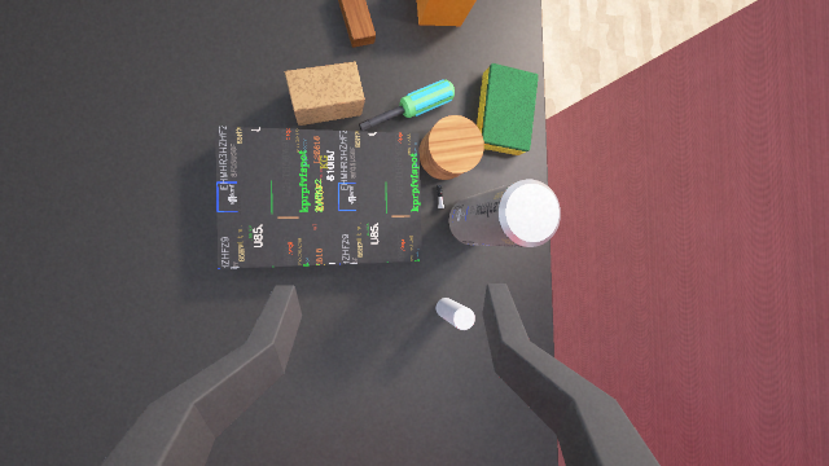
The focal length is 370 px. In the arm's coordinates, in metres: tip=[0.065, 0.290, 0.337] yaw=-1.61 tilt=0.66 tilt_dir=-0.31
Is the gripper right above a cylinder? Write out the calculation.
Cylinder: pixel (455, 313)
Spot straight below the gripper: (355, 263)
Error right in the image ≈ 0.089 m
Error up in the image ≈ -0.045 m
Image right, in the arm's axes = (cos(yaw), sin(yaw)) = (cos(-1.61), sin(-1.61)) = (-0.039, -0.999)
Image up, in the arm's axes = (-sin(yaw), cos(yaw)) = (0.999, -0.039)
Move = error right × image right + error up × image up = 0.089 × (-0.039, -0.999) + (-0.045) × (0.999, -0.039) = (-0.048, -0.087) m
Goal = tip + move = (0.065, 0.290) + (-0.048, -0.087) = (0.017, 0.203) m
Distance to move = √((-0.048)² + (-0.087)²) = 0.099 m
Lined up (within 0.02 m)? 0.099 ≥ 0.02, so no
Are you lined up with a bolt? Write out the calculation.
Bolt: pixel (439, 198)
Spot straight below the gripper: (355, 263)
Error right in the image ≈ 0.089 m
Error up in the image ≈ 0.070 m
Image right, in the arm's axes = (cos(yaw), sin(yaw)) = (cos(-1.61), sin(-1.61)) = (-0.039, -0.999)
Image up, in the arm's axes = (-sin(yaw), cos(yaw)) = (0.999, -0.039)
Move = error right × image right + error up × image up = 0.089 × (-0.039, -0.999) + 0.070 × (0.999, -0.039) = (0.066, -0.092) m
Goal = tip + move = (0.065, 0.290) + (0.066, -0.092) = (0.131, 0.198) m
Distance to move = √(0.066² + (-0.092)²) = 0.113 m
Lined up (within 0.02 m)? 0.113 ≥ 0.02, so no
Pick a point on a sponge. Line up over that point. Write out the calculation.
Sponge: pixel (507, 109)
Spot straight below the gripper: (355, 263)
Error right in the image ≈ 0.161 m
Error up in the image ≈ 0.165 m
Image right, in the arm's axes = (cos(yaw), sin(yaw)) = (cos(-1.61), sin(-1.61)) = (-0.039, -0.999)
Image up, in the arm's axes = (-sin(yaw), cos(yaw)) = (0.999, -0.039)
Move = error right × image right + error up × image up = 0.161 × (-0.039, -0.999) + 0.165 × (0.999, -0.039) = (0.159, -0.167) m
Goal = tip + move = (0.065, 0.290) + (0.159, -0.167) = (0.224, 0.123) m
Distance to move = √(0.159² + (-0.167)²) = 0.231 m
Lined up to begin with (within 0.02 m)? 0.231 ≥ 0.02, so no
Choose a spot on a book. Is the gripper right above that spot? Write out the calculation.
Book: pixel (316, 197)
Spot straight below the gripper: (355, 263)
Error right in the image ≈ -0.038 m
Error up in the image ≈ 0.065 m
Image right, in the arm's axes = (cos(yaw), sin(yaw)) = (cos(-1.61), sin(-1.61)) = (-0.039, -0.999)
Image up, in the arm's axes = (-sin(yaw), cos(yaw)) = (0.999, -0.039)
Move = error right × image right + error up × image up = -0.038 × (-0.039, -0.999) + 0.065 × (0.999, -0.039) = (0.066, 0.035) m
Goal = tip + move = (0.065, 0.290) + (0.066, 0.035) = (0.131, 0.325) m
Distance to move = √(0.066² + 0.035²) = 0.075 m
Lined up (within 0.02 m)? 0.075 ≥ 0.02, so no
